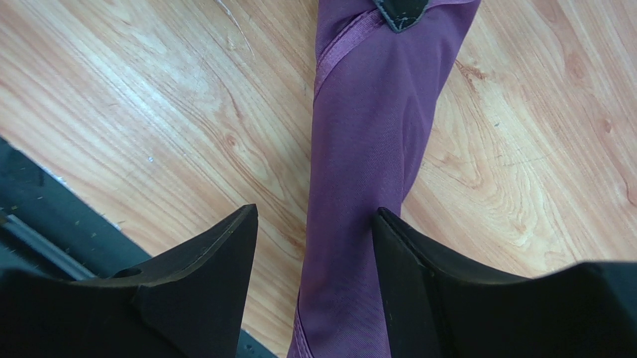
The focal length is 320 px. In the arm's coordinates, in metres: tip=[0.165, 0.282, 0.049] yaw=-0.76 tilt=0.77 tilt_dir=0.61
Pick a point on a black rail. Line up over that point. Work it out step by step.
Black rail: at (37, 201)
Where the gripper would land: (311, 212)
Offset right in the picture ~ -0.143 m
Offset up in the picture ~ 0.004 m
Picture right, in the arm's axes = (cos(yaw), sin(yaw)) = (cos(-0.76), sin(-0.76)) = (0.725, -0.689)
Picture up, in the arm's axes = (-sin(yaw), cos(yaw)) = (0.689, 0.725)
Move = offset right * picture right + offset up * picture up = -0.143 * (0.725, -0.689) + 0.004 * (0.689, 0.725) = (-0.101, 0.101) m
Goal = tip + move = (0.165, 0.282) + (-0.101, 0.101) = (0.064, 0.383) m
Length of the move = sqrt((-0.101)**2 + 0.101**2) = 0.143 m
Lined up before the move (within 0.02 m)? 0.143 >= 0.02, so no
